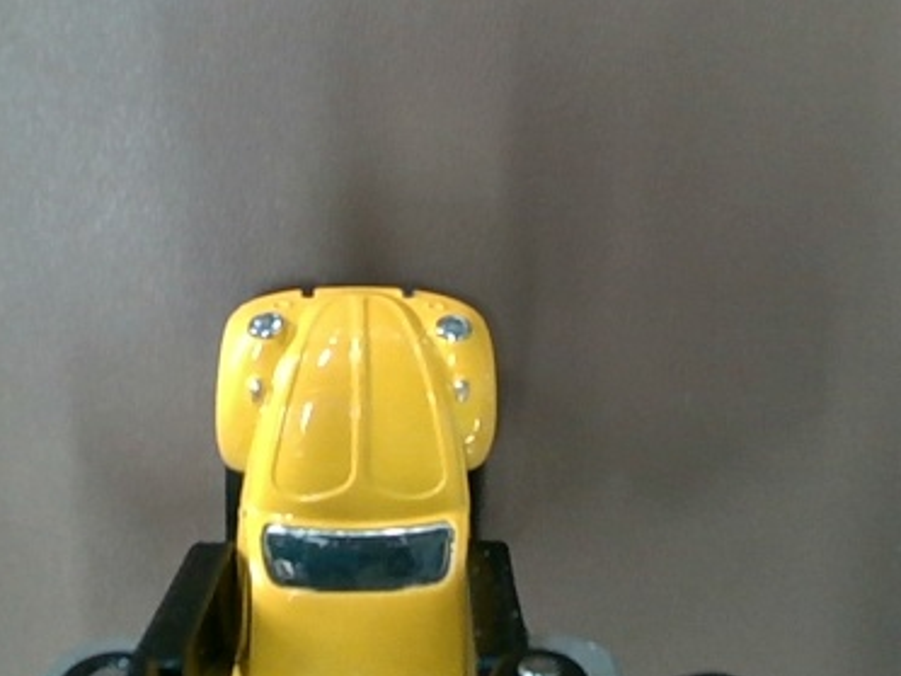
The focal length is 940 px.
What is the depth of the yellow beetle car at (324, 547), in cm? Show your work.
Real size ~ 3.5 cm
Edges: (238, 547), (466, 547)
Apparent size = 466 - 238 = 228 px
Distance = focal length * real size / apparent size = 940 * 3.5 / 228 = 14.4 cm
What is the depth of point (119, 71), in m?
0.17
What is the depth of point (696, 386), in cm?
18.2
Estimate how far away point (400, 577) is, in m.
0.14
